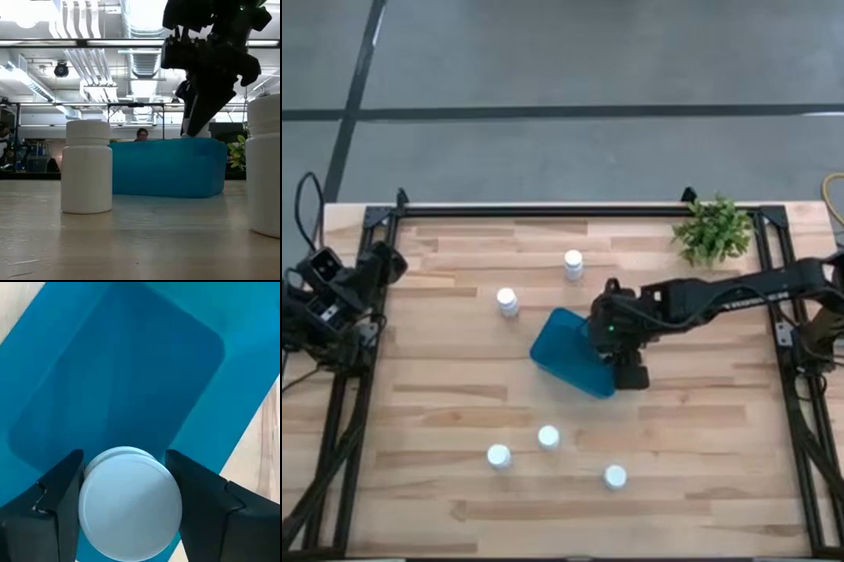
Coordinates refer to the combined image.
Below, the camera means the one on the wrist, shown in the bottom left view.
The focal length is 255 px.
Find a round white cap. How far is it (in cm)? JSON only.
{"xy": [95, 504], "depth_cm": 8.0}
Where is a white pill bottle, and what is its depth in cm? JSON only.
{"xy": [129, 504], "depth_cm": 8.0}
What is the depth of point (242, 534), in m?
0.058
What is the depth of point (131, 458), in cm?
8.1
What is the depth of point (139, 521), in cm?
8.0
